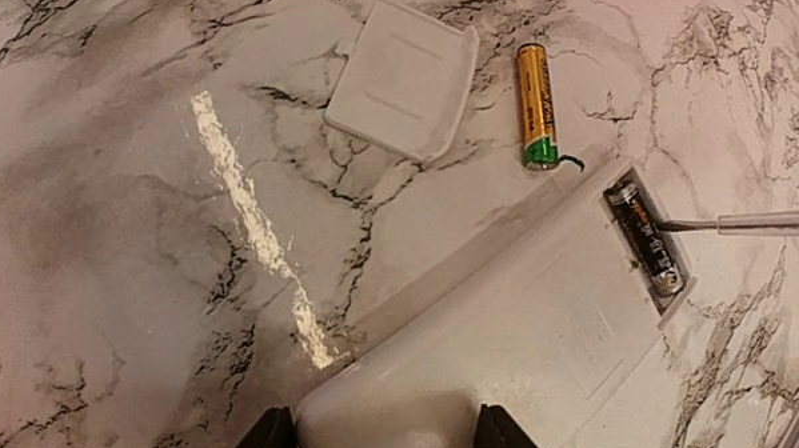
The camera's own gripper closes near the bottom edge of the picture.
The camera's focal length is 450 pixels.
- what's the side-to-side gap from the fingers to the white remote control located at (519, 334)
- Right 33 millimetres.
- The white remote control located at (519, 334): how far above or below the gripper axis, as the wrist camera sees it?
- Up 13 millimetres.
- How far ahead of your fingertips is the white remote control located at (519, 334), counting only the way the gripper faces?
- 18 millimetres.
